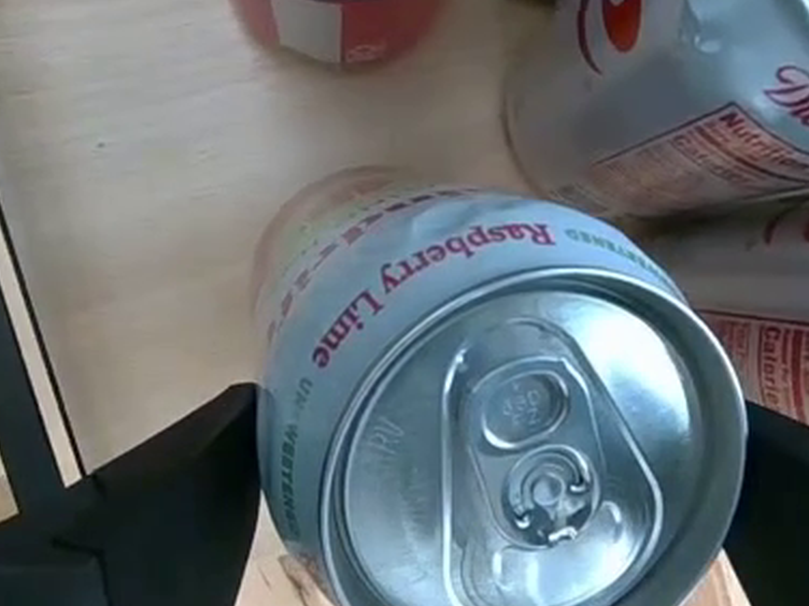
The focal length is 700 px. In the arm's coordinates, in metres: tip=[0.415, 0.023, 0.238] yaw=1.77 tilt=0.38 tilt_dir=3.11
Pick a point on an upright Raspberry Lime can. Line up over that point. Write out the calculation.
Upright Raspberry Lime can: pixel (495, 443)
Spot straight below the gripper: (498, 412)
Error right in the image: about -0.005 m
Error up in the image: about 0.000 m
Image right, in the arm's axes = (cos(yaw), sin(yaw)) = (cos(1.77), sin(1.77)) = (-0.198, 0.980)
Image up, in the arm's axes = (-sin(yaw), cos(yaw)) = (-0.980, -0.198)
Move = error right * image right + error up * image up = -0.005 * (-0.198, 0.980) + 0.000 * (-0.980, -0.198) = (0.001, -0.005) m
Goal = tip + move = (0.415, 0.023) + (0.001, -0.005) = (0.416, 0.018) m
Distance to move = sqrt(0.001^2 + (-0.005)^2) = 0.005 m
Lined up to begin with (within 0.02 m)? 0.005 < 0.02, so yes
